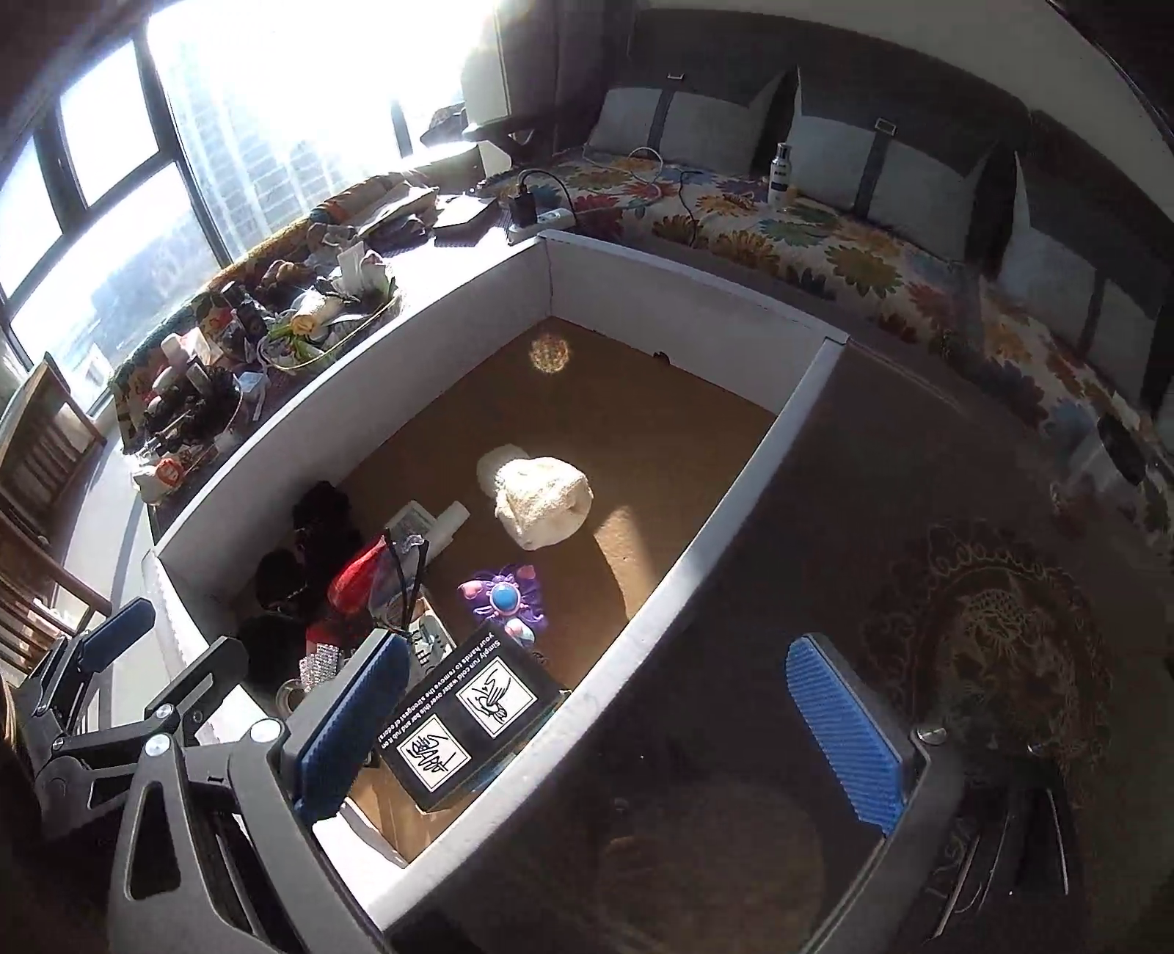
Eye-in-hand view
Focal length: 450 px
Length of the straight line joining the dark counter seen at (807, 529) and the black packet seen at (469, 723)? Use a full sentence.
The distance of the dark counter from the black packet is about 0.263 m.
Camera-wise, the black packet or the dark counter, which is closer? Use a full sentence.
The black packet and the dark counter differ in depth, and the closer of them is the black packet.
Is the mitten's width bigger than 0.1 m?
no
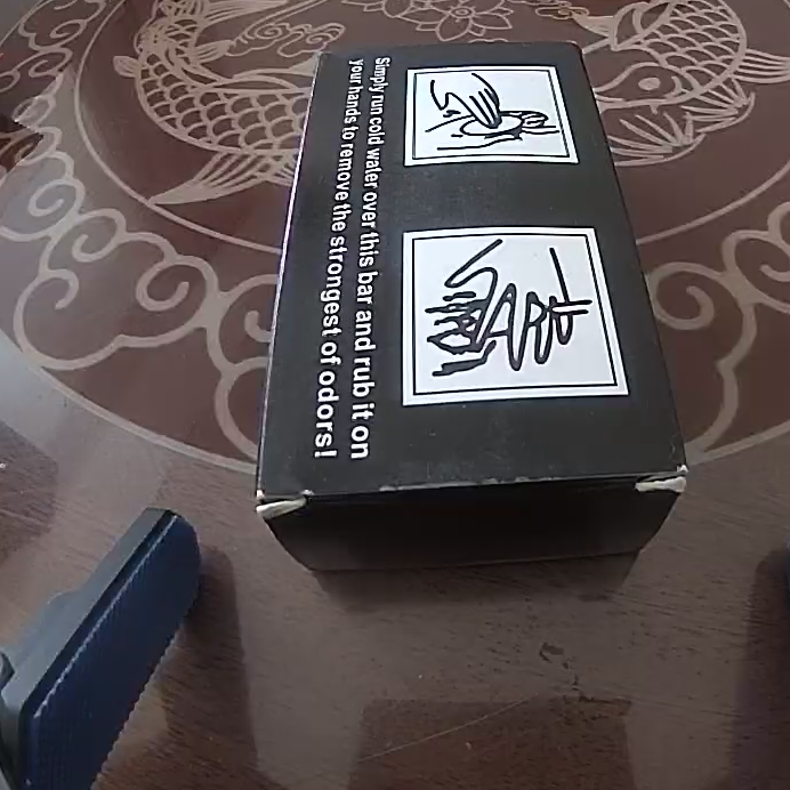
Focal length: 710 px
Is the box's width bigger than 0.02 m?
yes
